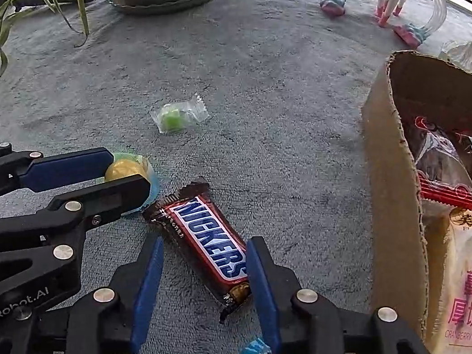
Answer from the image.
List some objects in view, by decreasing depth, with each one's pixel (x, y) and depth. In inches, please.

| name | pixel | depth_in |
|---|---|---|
| green wrapped candy | [173, 120] | 7.2 |
| clear plastic bag | [173, 116] | 7.2 |
| Snickers chocolate bar | [189, 216] | 5.4 |

